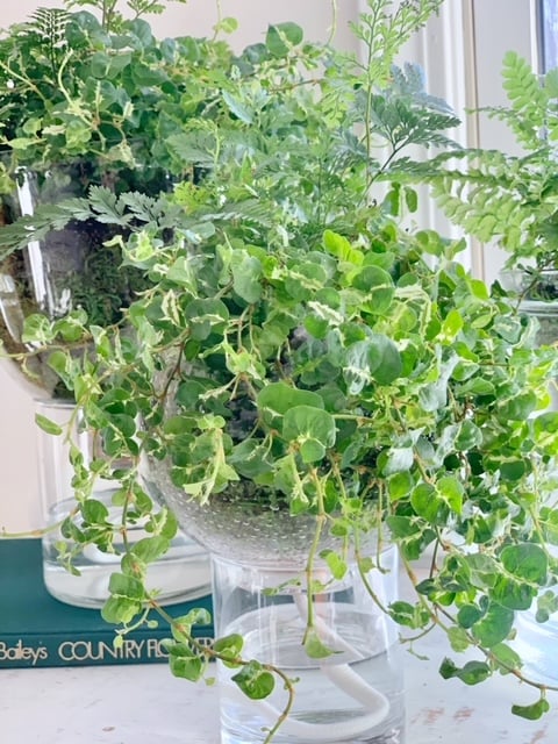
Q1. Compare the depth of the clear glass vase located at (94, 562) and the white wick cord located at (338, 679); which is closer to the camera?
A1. The white wick cord.

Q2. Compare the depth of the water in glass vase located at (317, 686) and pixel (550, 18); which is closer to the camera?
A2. The water in glass vase located at (317, 686).

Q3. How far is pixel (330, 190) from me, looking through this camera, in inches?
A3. About 30.5 inches.

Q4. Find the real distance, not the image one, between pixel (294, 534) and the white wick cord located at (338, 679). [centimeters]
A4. About 9.0 centimeters.

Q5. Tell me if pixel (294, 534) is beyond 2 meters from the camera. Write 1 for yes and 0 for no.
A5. 0

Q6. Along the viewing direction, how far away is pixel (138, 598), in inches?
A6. About 27.0 inches.

